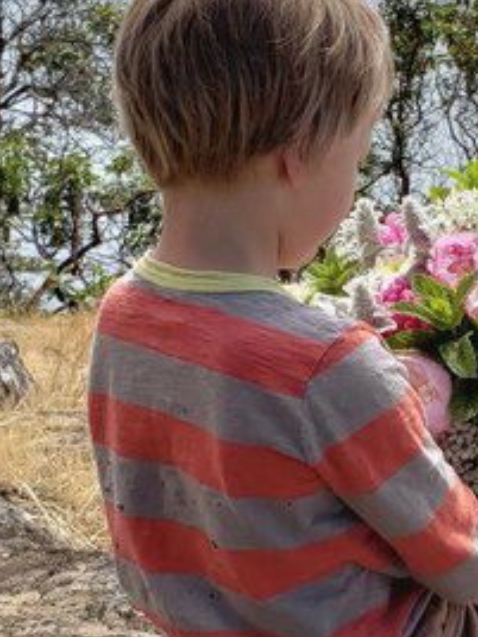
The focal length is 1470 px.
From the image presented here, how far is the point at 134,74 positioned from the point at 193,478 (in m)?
0.58

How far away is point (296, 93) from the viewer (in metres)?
1.95

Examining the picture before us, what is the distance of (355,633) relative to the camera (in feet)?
6.99

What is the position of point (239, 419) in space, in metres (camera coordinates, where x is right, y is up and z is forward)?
(0.00, -0.14, 2.01)

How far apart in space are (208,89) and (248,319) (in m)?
0.32

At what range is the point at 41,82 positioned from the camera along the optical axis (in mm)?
15993

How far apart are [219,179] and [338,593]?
0.61 metres

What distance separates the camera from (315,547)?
207 centimetres

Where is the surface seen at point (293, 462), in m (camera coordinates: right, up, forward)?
(0.08, -0.20, 2.02)

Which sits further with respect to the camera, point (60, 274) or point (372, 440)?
point (60, 274)

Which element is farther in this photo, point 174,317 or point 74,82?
point 74,82

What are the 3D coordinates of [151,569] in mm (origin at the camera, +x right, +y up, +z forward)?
(-130, -374, 2213)

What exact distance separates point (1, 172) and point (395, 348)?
12.0m

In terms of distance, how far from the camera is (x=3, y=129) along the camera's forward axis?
15.9 meters

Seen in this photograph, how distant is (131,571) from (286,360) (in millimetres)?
504

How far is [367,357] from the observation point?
1.99 m

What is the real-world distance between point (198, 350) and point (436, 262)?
1.86ft

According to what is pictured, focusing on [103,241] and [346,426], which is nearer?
[346,426]

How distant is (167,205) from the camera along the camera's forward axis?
6.99ft

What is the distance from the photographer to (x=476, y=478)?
7.74 ft

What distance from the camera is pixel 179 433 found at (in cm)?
211
